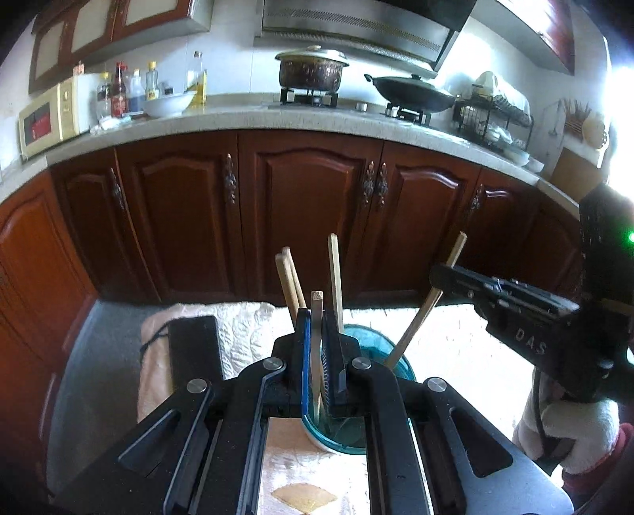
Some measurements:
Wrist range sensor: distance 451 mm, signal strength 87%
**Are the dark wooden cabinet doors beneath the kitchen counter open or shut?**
The cabinet doors under the counter are shut.

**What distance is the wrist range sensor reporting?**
451 mm

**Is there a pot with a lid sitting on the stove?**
Yes, there is.

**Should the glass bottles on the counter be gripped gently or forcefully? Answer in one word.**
Gently

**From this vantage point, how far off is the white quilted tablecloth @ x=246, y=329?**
roughly 31.7 cm

